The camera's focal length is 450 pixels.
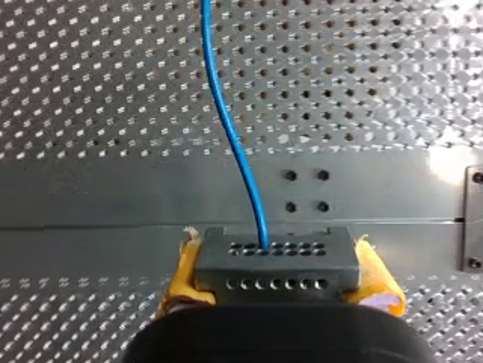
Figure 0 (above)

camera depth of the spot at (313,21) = 408 mm
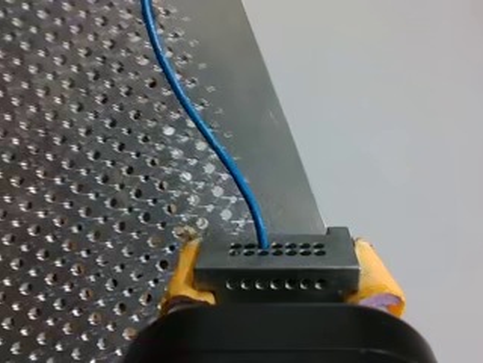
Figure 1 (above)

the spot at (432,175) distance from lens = 376 mm
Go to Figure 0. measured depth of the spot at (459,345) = 427 mm
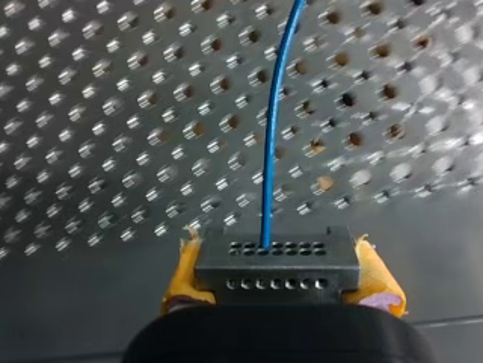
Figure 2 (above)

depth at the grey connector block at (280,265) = 108 mm
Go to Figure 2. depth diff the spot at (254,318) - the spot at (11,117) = -180 mm
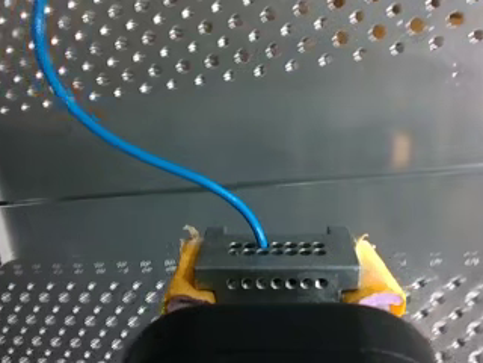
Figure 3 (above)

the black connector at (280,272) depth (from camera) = 108 mm
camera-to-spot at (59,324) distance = 378 mm
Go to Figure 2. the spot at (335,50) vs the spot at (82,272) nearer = the spot at (335,50)
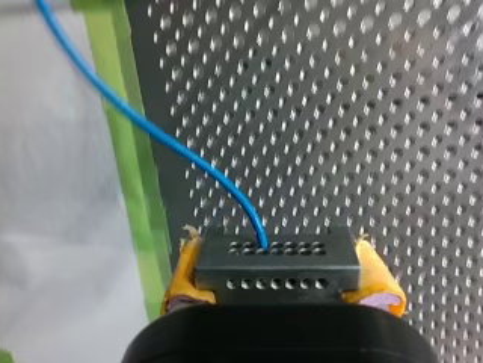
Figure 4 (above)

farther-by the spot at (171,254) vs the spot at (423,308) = 64 mm
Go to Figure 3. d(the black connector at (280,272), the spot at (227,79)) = 198 mm
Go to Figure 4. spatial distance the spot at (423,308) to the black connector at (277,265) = 362 mm
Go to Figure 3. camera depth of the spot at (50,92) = 331 mm
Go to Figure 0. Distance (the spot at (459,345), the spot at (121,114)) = 392 mm
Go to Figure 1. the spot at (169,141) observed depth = 367 mm
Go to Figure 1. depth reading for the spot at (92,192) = 363 mm
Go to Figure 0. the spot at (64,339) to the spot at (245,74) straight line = 317 mm
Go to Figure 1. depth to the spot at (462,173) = 378 mm
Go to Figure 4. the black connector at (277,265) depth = 109 mm
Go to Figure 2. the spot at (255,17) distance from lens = 226 mm
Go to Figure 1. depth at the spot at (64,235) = 358 mm
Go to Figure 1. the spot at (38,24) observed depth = 374 mm
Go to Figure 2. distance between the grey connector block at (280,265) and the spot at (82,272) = 188 mm
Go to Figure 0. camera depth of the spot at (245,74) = 419 mm
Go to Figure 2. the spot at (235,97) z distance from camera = 233 mm
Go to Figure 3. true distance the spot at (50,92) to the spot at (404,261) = 264 mm
